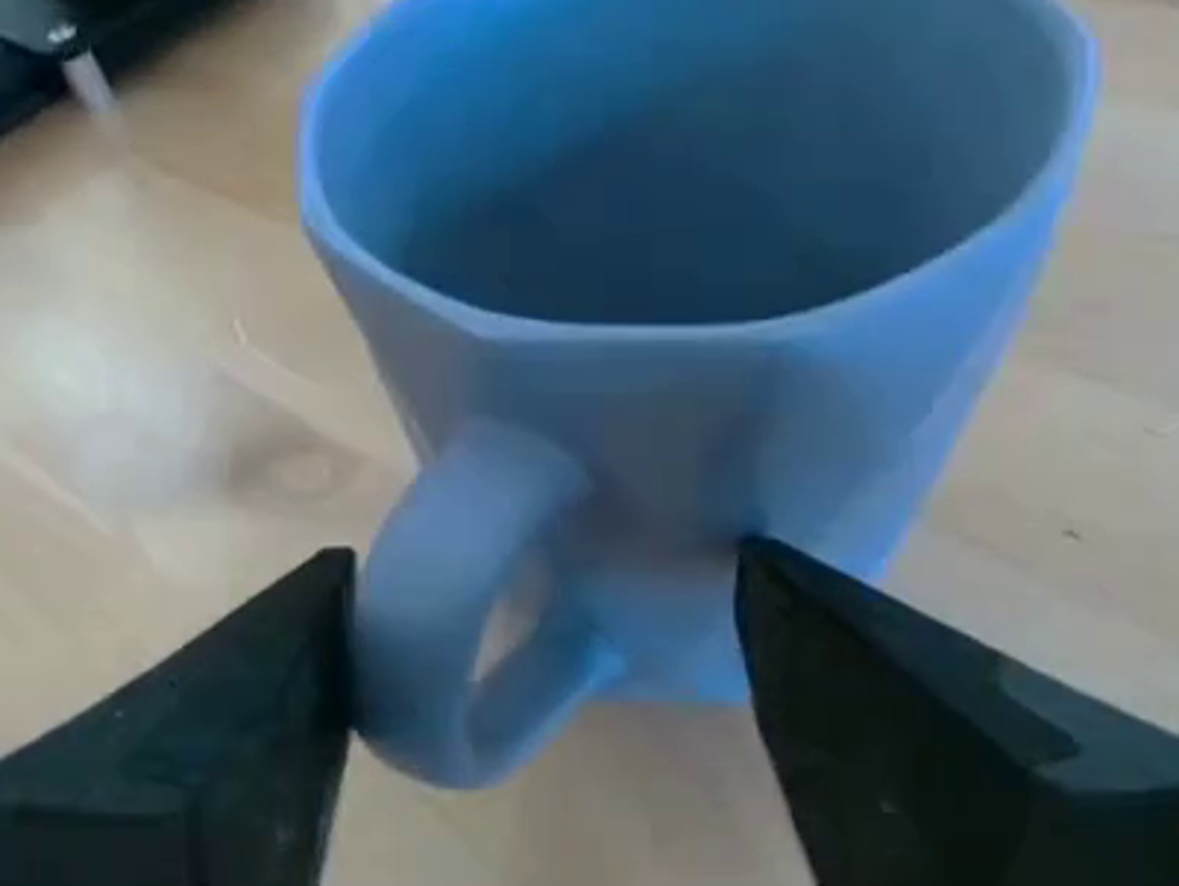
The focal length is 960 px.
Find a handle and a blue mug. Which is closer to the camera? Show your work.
Handle: pixel (453, 729), depth ≈ 9.5 cm
Blue mug: pixel (693, 136), depth ≈ 15.7 cm
Comparison: 9.5 < 15.7
Answer: handle
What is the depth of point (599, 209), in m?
0.166
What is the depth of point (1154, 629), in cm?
15.6
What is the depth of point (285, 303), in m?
0.250
